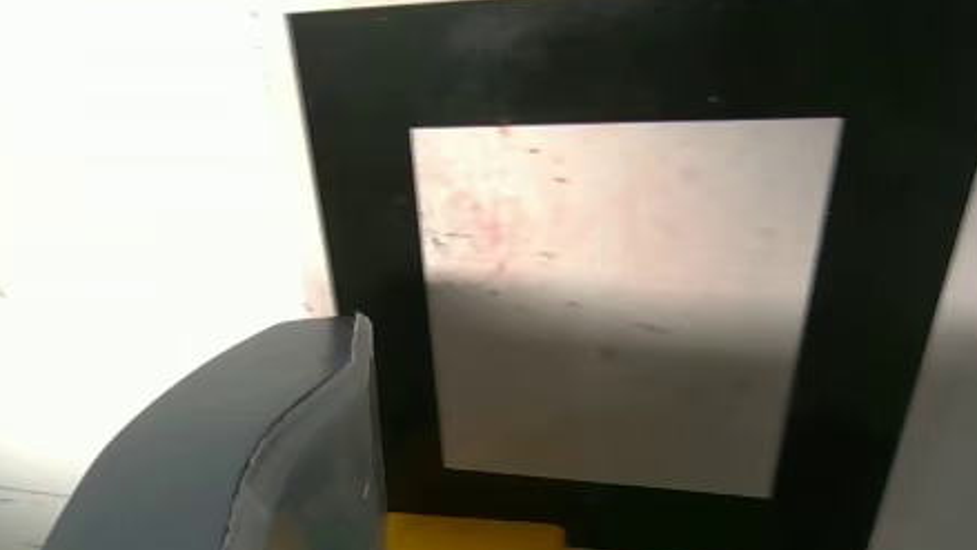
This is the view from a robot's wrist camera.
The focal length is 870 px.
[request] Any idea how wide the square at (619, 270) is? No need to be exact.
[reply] 6 centimetres
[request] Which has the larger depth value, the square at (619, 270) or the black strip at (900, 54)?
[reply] the square
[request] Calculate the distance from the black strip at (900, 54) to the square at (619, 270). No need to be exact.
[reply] 5 centimetres
